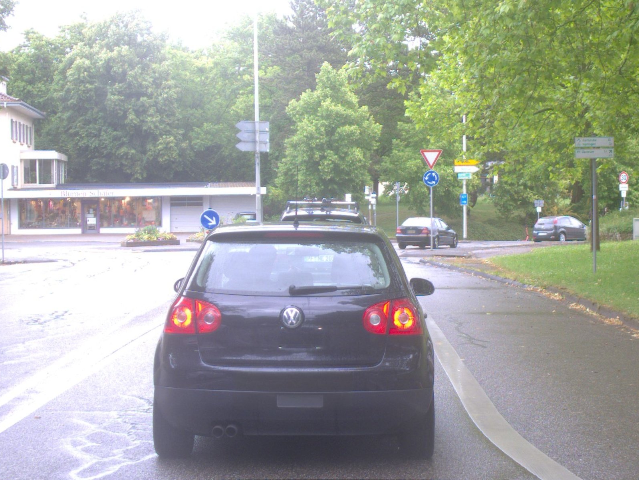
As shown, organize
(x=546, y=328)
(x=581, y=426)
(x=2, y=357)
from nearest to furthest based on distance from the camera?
1. (x=581, y=426)
2. (x=2, y=357)
3. (x=546, y=328)

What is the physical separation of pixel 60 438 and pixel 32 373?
158 inches

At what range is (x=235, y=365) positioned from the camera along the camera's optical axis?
7.75 meters

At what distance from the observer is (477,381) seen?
12892 mm

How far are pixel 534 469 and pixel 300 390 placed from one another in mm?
1721

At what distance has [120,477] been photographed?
800cm

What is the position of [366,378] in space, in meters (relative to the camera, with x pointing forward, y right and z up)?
(7.63, 0.26, -0.76)

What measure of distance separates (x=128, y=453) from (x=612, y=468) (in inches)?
121

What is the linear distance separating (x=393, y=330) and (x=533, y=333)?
1076 centimetres

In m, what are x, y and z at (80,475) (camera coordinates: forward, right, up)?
(8.11, -1.41, -1.38)

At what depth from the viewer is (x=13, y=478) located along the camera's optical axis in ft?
26.4

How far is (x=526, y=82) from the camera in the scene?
29691mm

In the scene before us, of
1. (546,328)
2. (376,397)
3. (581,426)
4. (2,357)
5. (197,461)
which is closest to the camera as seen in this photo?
(376,397)

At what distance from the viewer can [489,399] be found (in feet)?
37.8

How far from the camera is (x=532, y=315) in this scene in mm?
21424

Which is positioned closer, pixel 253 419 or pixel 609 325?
pixel 253 419

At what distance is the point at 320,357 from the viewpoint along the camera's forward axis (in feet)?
25.4

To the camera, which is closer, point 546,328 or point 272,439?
point 272,439

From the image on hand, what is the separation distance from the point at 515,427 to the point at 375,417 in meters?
2.64

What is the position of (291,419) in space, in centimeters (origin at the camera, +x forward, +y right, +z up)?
(765, -16, -100)

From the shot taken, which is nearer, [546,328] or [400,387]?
[400,387]

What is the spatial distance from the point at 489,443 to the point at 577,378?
4.34 metres

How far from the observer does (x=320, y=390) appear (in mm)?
7733
